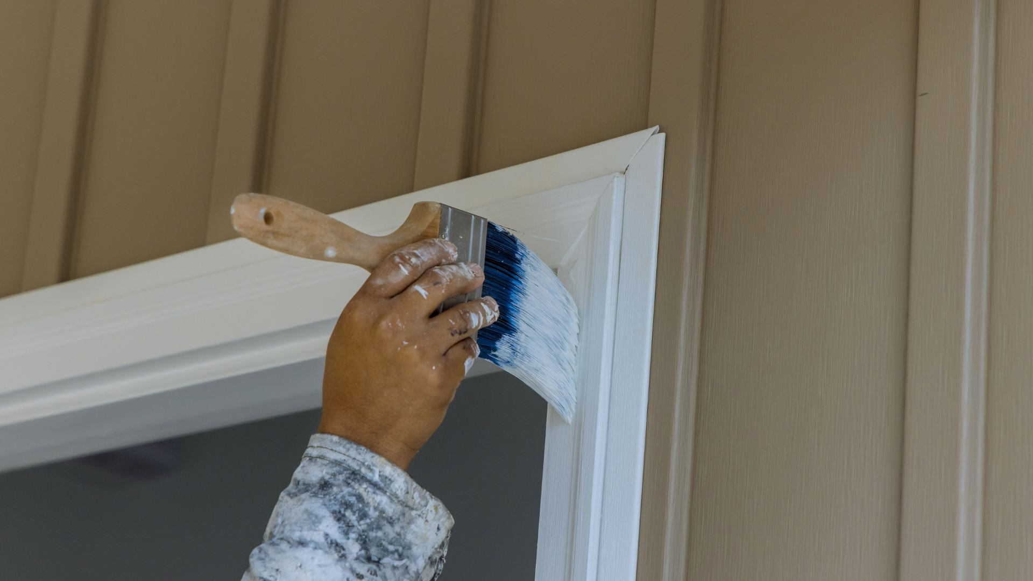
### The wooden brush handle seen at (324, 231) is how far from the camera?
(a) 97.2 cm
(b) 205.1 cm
a

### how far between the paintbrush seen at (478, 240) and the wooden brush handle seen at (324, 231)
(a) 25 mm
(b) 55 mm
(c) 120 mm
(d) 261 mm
c

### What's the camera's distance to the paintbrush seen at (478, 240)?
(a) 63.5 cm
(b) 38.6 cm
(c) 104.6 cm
c

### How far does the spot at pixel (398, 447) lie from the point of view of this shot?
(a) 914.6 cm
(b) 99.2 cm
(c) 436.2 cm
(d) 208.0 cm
b

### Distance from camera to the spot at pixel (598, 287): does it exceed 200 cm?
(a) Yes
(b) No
b

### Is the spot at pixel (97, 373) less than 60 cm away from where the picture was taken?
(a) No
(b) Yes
a

